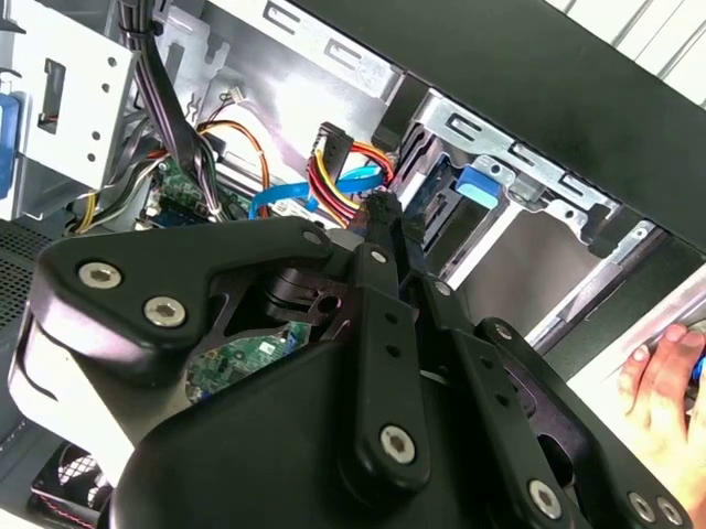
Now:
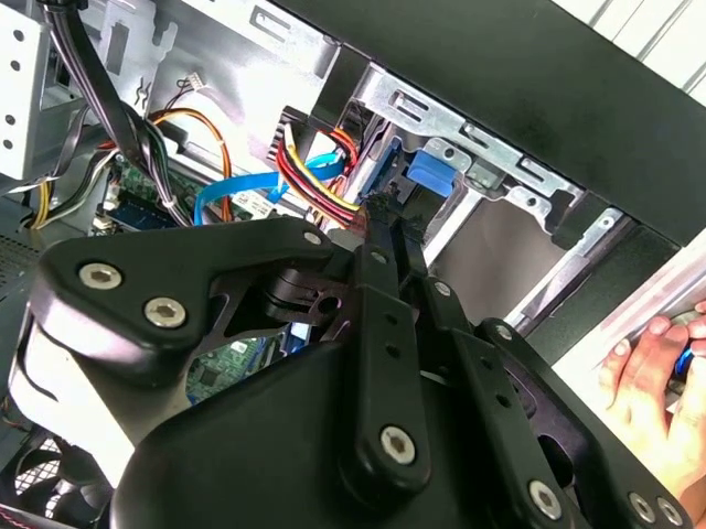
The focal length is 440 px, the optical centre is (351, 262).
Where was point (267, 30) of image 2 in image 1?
[340, 59]
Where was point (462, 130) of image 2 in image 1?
[511, 149]
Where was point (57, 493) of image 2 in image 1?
[96, 485]
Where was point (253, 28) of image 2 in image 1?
[327, 57]
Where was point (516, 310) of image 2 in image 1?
[552, 313]
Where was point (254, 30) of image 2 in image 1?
[328, 59]
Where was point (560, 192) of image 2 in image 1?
[598, 205]
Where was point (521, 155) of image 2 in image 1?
[563, 172]
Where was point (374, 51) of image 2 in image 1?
[435, 79]
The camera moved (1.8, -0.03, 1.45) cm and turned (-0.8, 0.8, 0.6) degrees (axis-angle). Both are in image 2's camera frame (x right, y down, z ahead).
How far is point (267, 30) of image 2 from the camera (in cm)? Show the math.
In image 1: (340, 59)
Lens distortion: small
With the camera's turn undone = (340, 59) rotated by (0.8, -0.8, -0.6) degrees = (332, 52)
Shift in x = 332 - 267 = 65 px
Pixels from centre = 332 - 351 = -19 px
Depth = (focal length * move right - pixels from centre * move ahead) / shift = (440 * 1.8 - (-19) * 1.45) / 65 = (792 - (-27.55)) / 65 = 819.55 / 65 = 12.6 cm
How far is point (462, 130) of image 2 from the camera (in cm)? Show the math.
In image 1: (511, 149)
Lens distortion: small
With the camera's turn undone = (511, 149) rotated by (0.8, -0.8, -0.6) degrees = (503, 141)
Shift in x = 503 - 462 = 41 px
Pixels from centre = 503 - 351 = 152 px
Depth = (focal length * move right - pixels from centre * move ahead) / shift = (440 * 1.8 - 152 * 1.45) / 41 = (792 - 220.4) / 41 = 571.6 / 41 = 13.9 cm
